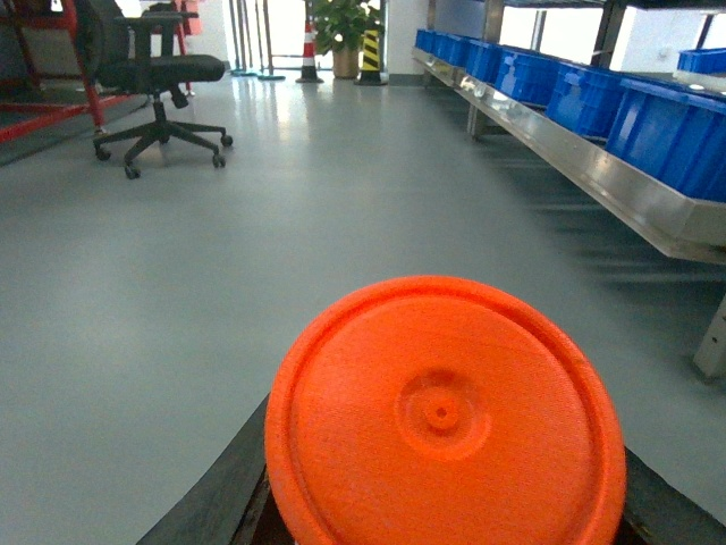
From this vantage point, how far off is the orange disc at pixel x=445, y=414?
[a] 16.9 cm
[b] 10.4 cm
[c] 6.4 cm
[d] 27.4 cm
[c] 6.4 cm

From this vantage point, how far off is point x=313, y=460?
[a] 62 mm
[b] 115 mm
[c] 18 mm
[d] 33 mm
[a] 62 mm

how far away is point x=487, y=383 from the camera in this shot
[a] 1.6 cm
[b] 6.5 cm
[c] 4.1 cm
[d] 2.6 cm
[b] 6.5 cm

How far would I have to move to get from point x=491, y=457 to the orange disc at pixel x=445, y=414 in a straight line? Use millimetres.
8 mm

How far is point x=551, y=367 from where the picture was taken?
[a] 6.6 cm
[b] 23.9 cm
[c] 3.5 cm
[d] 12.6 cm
[a] 6.6 cm

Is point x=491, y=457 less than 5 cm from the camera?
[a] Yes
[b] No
[b] No

